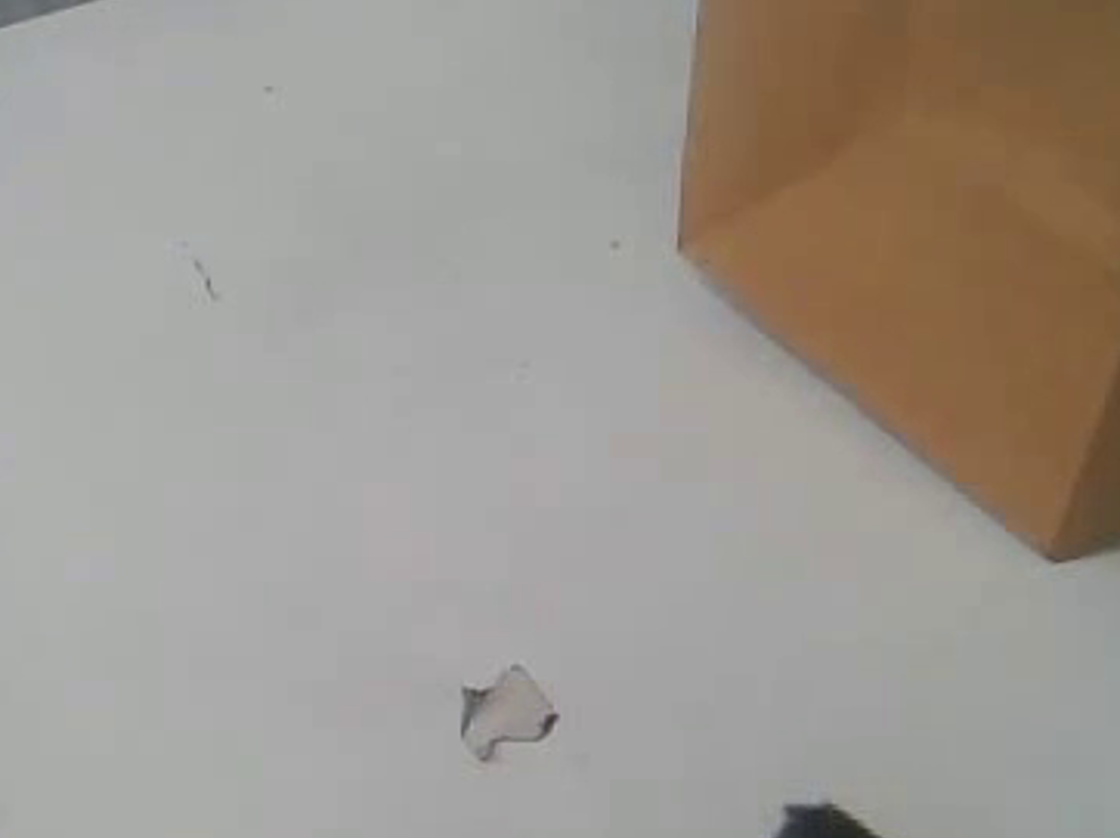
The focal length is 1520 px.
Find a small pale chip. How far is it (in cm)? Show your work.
Position in the image: (508, 715)
Endpoints: (462, 732), (547, 694)
Apparent size = √((547 − 462)² + (732 − 694)²) = 93 px
Actual size ≈ 2.0 cm
Distance from the camera = focal length × actual size ÷ apparent size = 1520 × 2.0 ÷ 93 = 32.7 cm
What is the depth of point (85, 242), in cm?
51.9
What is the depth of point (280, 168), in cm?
53.6
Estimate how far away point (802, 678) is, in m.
0.320
